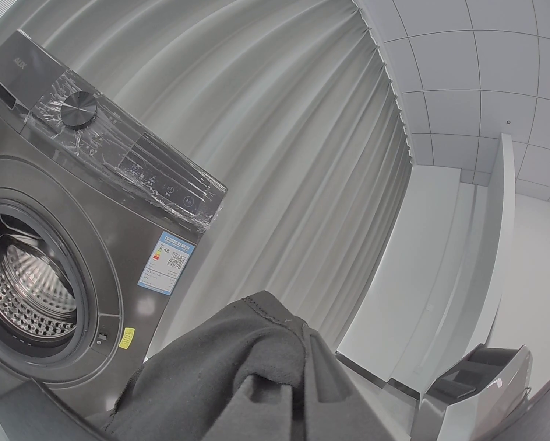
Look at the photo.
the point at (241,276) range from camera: 93.3 centimetres
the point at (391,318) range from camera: 177.3 centimetres
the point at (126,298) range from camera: 28.2 centimetres
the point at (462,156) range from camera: 168.9 centimetres
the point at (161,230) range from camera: 30.7 centimetres
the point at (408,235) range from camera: 206.2 centimetres
